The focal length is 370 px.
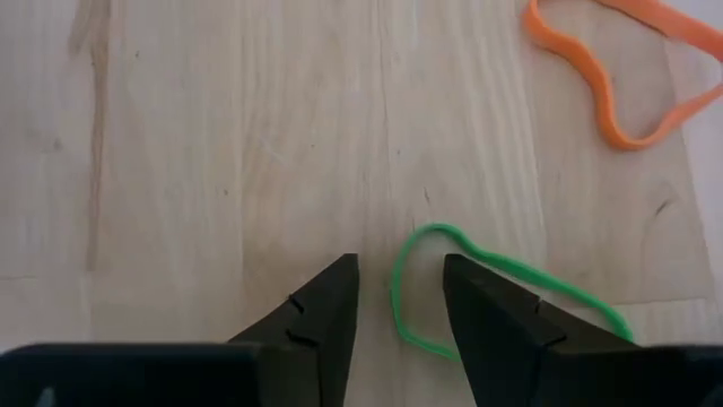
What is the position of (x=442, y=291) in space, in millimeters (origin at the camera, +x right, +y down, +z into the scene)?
(23, 25, 105)

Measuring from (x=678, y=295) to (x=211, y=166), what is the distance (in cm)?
14.1

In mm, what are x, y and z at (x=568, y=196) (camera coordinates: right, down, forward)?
(61, -3, 108)

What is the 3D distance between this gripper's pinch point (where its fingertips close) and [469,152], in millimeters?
41

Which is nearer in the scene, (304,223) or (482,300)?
(482,300)

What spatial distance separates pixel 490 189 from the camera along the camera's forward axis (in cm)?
10.9

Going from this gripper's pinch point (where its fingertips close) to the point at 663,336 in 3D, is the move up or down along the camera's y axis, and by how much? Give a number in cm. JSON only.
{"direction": "down", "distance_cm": 1.8}

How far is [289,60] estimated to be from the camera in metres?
0.116

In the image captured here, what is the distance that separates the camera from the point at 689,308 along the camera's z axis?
0.335 feet

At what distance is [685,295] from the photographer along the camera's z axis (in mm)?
103

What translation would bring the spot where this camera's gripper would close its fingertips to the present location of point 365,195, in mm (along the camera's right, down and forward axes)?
(-10, -22, 0)

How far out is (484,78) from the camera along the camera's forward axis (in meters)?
0.114

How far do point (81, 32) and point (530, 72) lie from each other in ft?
0.480

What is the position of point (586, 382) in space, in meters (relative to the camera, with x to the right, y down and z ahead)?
(0.029, 0.023, 0.048)

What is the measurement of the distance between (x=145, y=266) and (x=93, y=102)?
5.6 centimetres

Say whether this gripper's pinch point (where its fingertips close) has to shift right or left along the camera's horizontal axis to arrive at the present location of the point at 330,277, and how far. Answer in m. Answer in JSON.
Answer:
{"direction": "left", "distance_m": 0.018}

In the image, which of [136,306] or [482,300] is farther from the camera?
[136,306]

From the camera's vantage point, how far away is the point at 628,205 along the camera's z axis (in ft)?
0.351

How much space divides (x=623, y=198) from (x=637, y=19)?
58 millimetres

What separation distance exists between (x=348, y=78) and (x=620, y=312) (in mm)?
105

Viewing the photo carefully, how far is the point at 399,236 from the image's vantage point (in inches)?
4.22

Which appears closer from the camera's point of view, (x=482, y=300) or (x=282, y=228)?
(x=482, y=300)

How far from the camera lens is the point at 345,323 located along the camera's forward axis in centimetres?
8.2

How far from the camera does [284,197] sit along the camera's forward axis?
0.110 metres

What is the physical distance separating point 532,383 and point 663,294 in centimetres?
7.2
